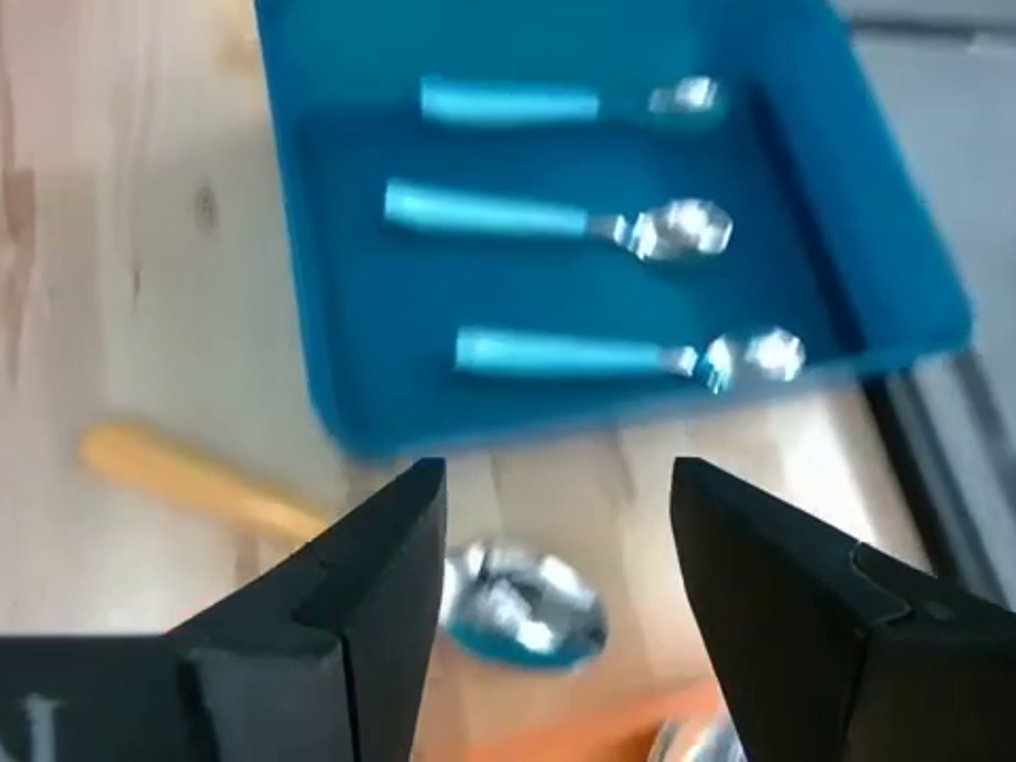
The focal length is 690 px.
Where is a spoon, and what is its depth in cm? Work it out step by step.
Pixel: (676, 231)
Edge pixels: (384, 210), (728, 234)
Span in the image = sqrt((728 - 384)^2 + (234 - 210)^2) = 345 px
Real span ≈ 15.5 cm
Distance = focal length * real span / span in the image = 690 * 15.5 / 345 = 31.0 cm
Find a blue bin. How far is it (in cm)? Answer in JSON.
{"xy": [832, 271], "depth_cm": 32.8}
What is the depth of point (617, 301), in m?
0.31
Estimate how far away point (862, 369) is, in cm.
25.7
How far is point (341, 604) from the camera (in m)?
0.06
